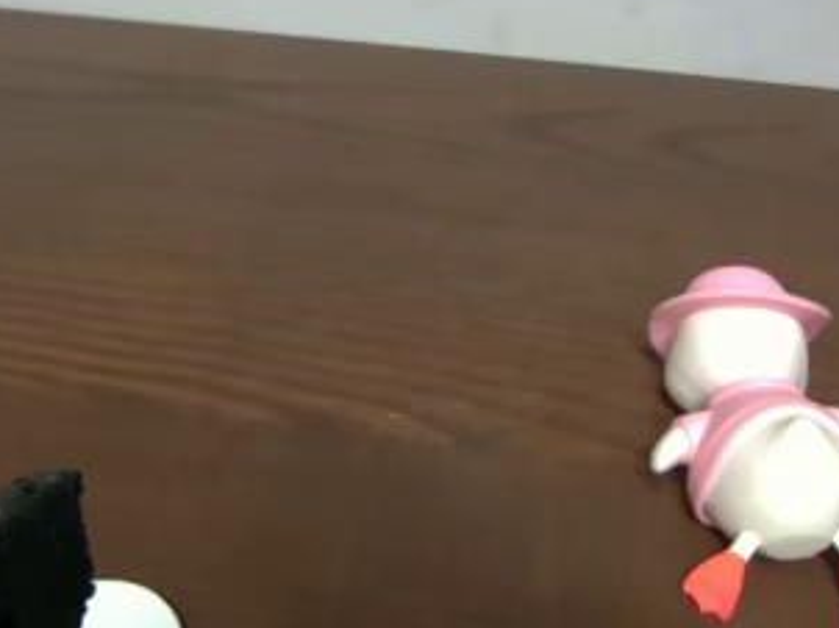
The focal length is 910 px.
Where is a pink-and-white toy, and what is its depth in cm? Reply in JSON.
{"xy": [768, 448], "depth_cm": 27.1}
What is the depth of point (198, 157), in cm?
47.6
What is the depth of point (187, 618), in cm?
25.8
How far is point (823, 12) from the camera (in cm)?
57.2
